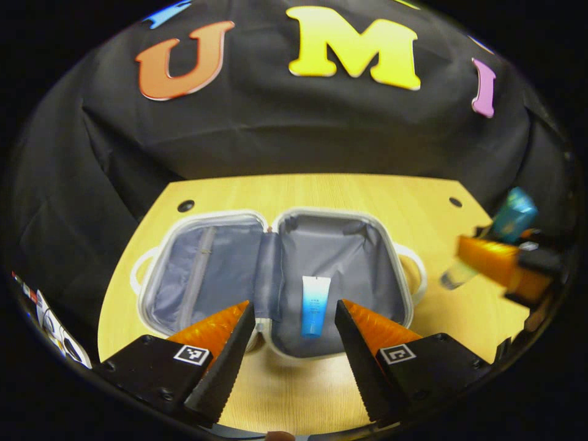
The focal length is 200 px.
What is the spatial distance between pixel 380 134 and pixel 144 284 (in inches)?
26.18

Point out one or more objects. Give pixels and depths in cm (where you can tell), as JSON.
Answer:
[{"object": "case", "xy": [413, 269], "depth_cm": 31.9}, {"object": "white-rimmed suitcase", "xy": [333, 253], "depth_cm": 35.9}, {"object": "white-and-blue tube", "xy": [315, 304]}, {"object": "wooden table", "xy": [337, 193], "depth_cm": 50.5}]

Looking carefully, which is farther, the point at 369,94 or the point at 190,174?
the point at 190,174

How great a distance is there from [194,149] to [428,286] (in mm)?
702

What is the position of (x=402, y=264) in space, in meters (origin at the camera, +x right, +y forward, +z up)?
(0.214, 0.331, -0.098)

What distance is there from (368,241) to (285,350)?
0.870ft

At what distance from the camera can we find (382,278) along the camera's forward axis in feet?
0.94

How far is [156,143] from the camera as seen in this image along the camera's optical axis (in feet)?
1.47

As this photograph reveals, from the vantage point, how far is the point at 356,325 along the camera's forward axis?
0.10m

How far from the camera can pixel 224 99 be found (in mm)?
381

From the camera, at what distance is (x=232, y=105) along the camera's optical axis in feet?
1.30

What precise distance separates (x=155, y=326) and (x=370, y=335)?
30.7 centimetres

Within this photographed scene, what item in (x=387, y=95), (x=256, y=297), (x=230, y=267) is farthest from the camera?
(x=387, y=95)

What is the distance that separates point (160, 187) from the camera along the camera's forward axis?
58.9 centimetres

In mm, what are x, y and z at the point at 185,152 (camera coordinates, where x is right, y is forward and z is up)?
(-328, 490, 235)

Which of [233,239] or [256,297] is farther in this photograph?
[233,239]

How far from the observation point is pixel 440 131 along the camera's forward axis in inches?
15.96

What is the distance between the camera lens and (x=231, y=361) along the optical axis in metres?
0.07
